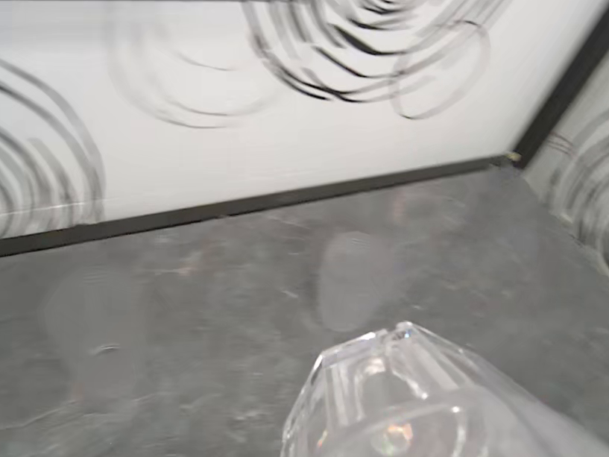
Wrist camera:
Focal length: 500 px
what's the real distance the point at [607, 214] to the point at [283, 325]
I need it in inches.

Around 19.4 in.

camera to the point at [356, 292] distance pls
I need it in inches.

That's 21.9 in.

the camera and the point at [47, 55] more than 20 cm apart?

Yep.

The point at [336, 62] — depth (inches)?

22.6 in from the camera.

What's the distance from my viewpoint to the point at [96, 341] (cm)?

Roughly 44.9 cm from the viewpoint.

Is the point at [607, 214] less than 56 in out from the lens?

Yep.

